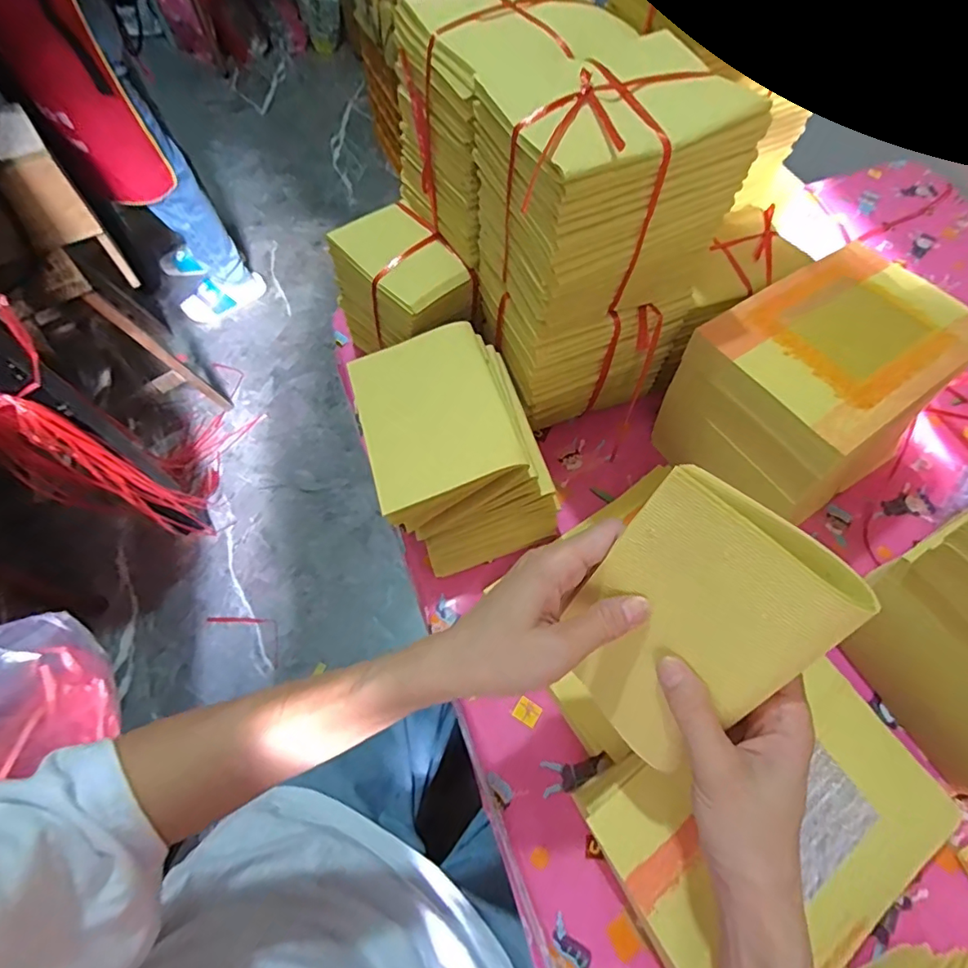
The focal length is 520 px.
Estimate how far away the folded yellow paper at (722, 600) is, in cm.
28.2
